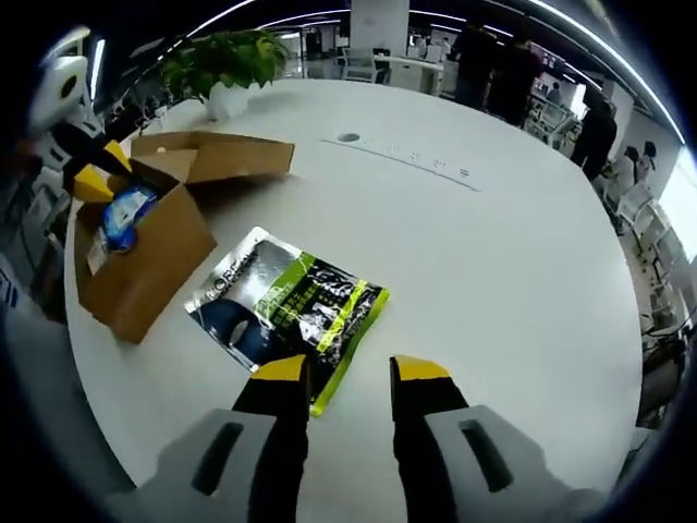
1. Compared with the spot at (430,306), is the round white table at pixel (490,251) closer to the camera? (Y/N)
N
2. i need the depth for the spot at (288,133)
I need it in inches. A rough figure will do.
16 inches
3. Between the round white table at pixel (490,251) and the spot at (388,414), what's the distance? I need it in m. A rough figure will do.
0.20 meters
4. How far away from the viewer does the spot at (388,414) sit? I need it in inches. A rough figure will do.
5 inches
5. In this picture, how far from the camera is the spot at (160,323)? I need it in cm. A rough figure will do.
17 centimeters
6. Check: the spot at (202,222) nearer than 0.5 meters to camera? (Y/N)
Y
